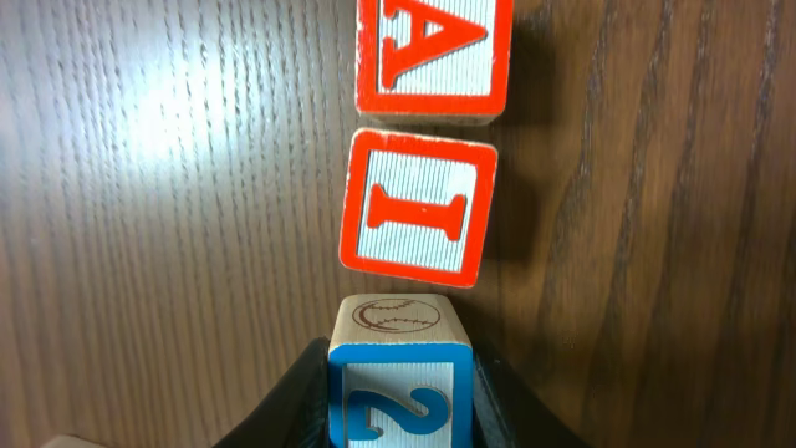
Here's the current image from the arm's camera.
Up or down, in the image from the gripper's camera, to point the fingers at the cube @ column 399, row 347?
In the camera picture, the jaws need to travel toward the cube @ column 399, row 347 by going up.
how far away is the cube @ column 399, row 347 from the camera in this shot
Use metres.
In this image, the depth of the cube @ column 399, row 347 is roughly 0.080 metres.
